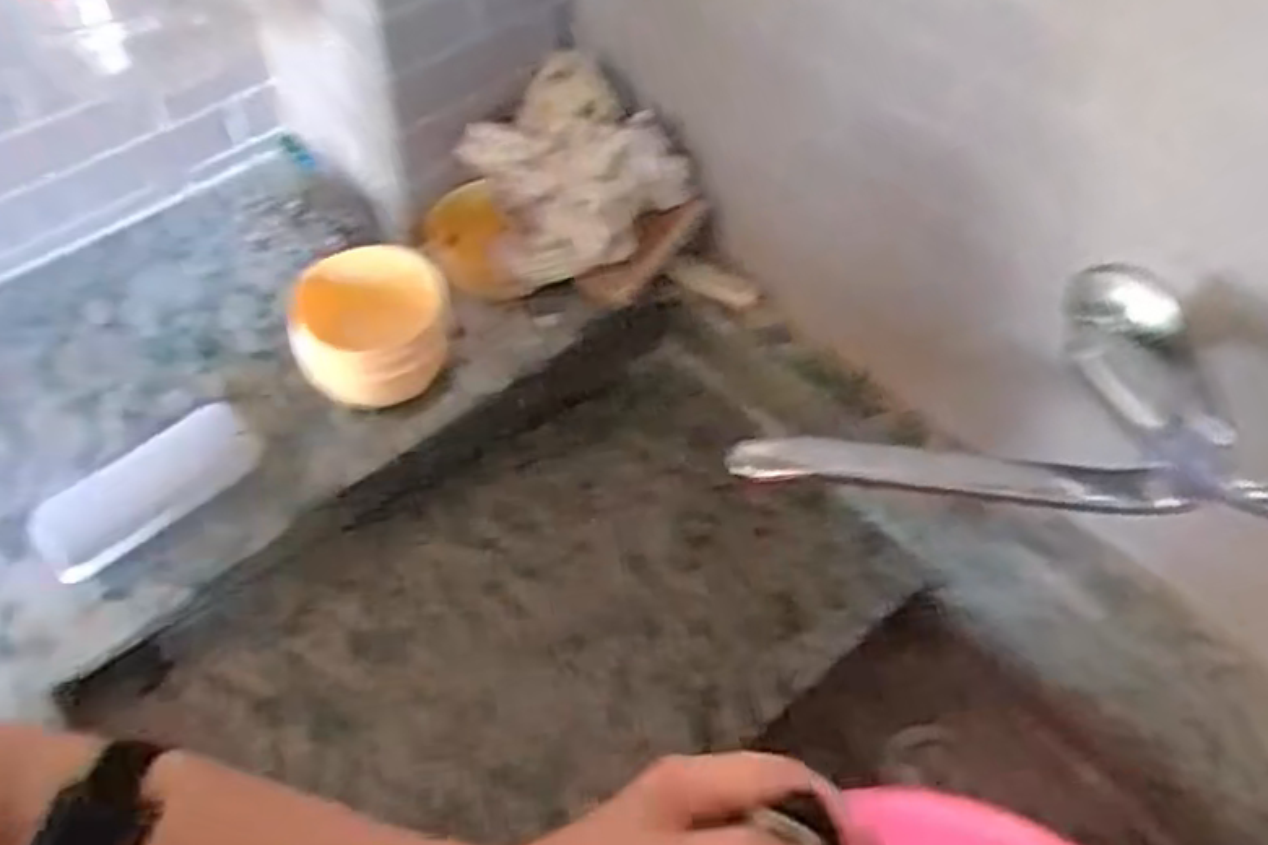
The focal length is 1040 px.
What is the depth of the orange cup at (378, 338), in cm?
73.9
